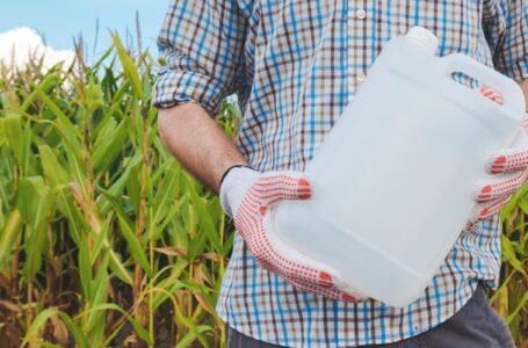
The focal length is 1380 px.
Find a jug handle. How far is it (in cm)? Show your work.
Location: (487, 79)
Endpoints: (446, 56), (523, 103)
Size in pixels = √((523 − 446)² + (103 − 56)²) = 90 px
Actual size ≈ 11.4 cm
Distance = focal length × actual size / size in pixels = 1380 × 11.4 / 90 = 174.8 cm
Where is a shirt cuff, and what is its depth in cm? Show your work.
Location: (187, 89)
Endpoints: (154, 86), (223, 95)
Size in pixels = √((223 − 154)² + (95 − 86)²) = 70 px
Actual size ≈ 10.5 cm
Distance = focal length × actual size / size in pixels = 1380 × 10.5 / 70 = 207.0 cm
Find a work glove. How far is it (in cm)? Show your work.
Location: (251, 227)
Endpoints: (231, 167), (346, 301)
Size in pixels = √((346 − 231)² + (301 − 167)²) = 177 px
Actual size ≈ 21.9 cm
Distance = focal length × actual size / size in pixels = 1380 × 21.9 / 177 = 170.7 cm
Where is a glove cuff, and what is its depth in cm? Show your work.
Location: (236, 187)
Endpoints: (224, 211), (245, 166)
Size in pixels = √((245 − 224)² + (211 − 166)²) = 50 px
Actual size ≈ 6.8 cm
Distance = focal length × actual size / size in pixels = 1380 × 6.8 / 50 = 187.7 cm
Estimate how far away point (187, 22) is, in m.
2.111
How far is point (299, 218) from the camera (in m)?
1.684
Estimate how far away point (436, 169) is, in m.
1.644
